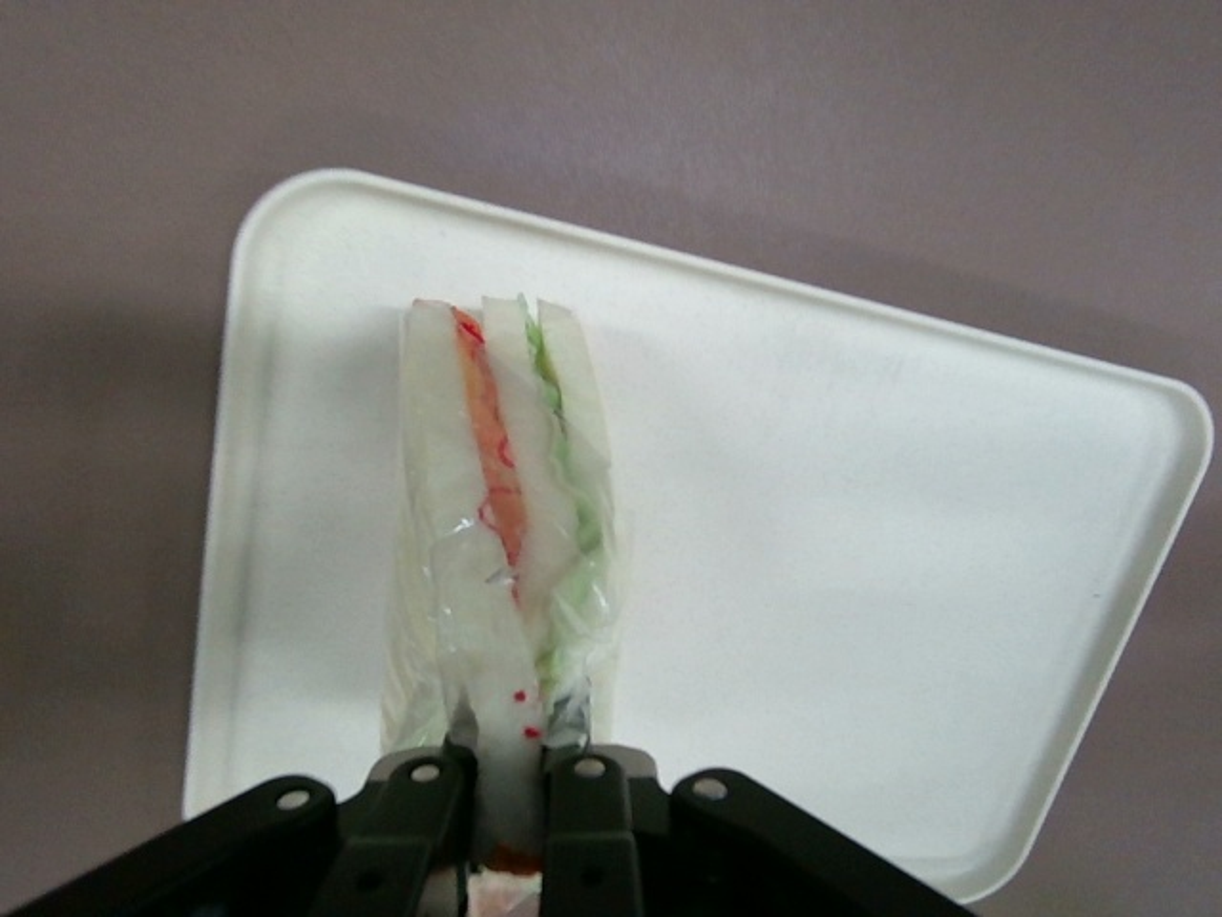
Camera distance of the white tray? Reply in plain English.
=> About 310 mm from the camera.
